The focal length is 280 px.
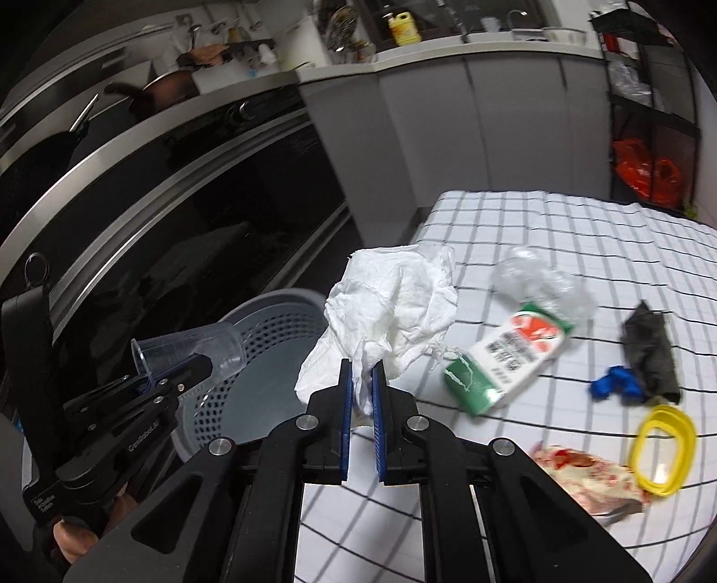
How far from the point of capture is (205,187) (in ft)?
1.300

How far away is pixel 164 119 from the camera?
0.280 m

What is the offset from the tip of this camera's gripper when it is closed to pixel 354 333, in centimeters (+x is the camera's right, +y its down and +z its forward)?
(-0.4, -2.3, 0.3)

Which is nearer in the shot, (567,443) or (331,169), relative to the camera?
(567,443)

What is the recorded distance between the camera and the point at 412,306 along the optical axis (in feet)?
0.459

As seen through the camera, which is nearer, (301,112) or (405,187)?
(301,112)

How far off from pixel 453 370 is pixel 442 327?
86mm

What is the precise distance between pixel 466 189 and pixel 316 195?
0.718 meters

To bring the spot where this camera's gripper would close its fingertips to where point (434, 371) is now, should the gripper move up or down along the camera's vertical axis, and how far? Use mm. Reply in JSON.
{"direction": "down", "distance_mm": 23}

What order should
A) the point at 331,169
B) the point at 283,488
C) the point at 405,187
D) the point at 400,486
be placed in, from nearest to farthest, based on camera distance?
the point at 283,488 → the point at 400,486 → the point at 331,169 → the point at 405,187

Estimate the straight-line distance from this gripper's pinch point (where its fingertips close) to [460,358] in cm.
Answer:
11.6

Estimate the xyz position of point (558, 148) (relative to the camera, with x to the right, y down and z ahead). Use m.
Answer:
(0.730, -0.582, 0.694)

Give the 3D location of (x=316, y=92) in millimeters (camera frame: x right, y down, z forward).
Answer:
(-118, -574, 572)

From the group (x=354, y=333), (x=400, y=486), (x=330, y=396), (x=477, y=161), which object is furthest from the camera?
(x=477, y=161)

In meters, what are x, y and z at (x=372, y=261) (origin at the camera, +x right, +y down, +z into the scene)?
(0.007, -0.025, 0.153)

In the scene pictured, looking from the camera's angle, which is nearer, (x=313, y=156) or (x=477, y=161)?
(x=313, y=156)

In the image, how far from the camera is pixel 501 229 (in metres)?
0.350

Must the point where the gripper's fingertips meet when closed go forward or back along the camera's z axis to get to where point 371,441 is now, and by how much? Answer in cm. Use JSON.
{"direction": "forward", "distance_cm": 8.4}

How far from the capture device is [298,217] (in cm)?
60.5

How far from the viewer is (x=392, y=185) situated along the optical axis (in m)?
0.981

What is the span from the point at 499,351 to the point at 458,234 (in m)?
0.226

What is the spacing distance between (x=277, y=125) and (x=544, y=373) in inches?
25.74

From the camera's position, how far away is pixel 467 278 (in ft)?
1.013

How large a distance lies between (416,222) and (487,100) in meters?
0.648

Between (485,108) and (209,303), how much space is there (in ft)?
3.478

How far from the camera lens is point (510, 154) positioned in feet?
2.706

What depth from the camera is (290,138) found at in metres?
0.538
